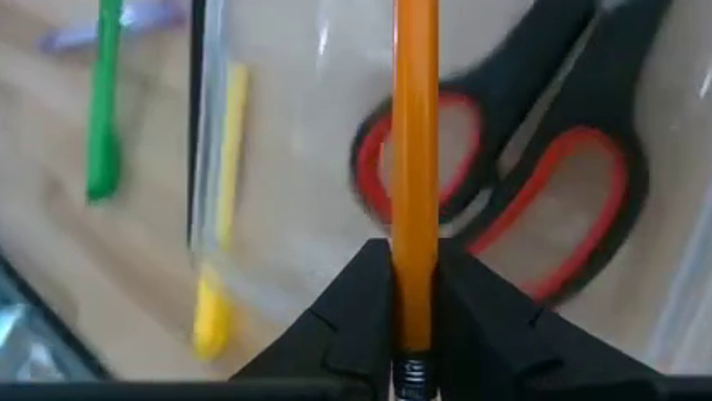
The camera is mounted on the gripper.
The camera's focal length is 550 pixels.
### Determine the distance from the orange pencil seen at column 417, row 94 to pixel column 237, row 167.
about 153 millimeters

### The orange pencil seen at column 417, row 94 is how far from the camera?
about 87 millimeters

### Tell me the distance between the camera and pixel column 254, row 247.
about 232 millimeters

### distance camera pixel column 463, row 216
about 145 millimeters

### between pixel column 237, row 167 and pixel column 415, row 2 which is further from camera
pixel column 237, row 167

### How far from the camera would you say pixel column 515, row 389 is?
about 62 millimeters

### how much farther is pixel column 84, row 347 compared to pixel column 72, row 107
about 48 millimeters

### What is the Euclidean distance between pixel column 415, row 2 and pixel column 72, row 107?
about 283 millimeters

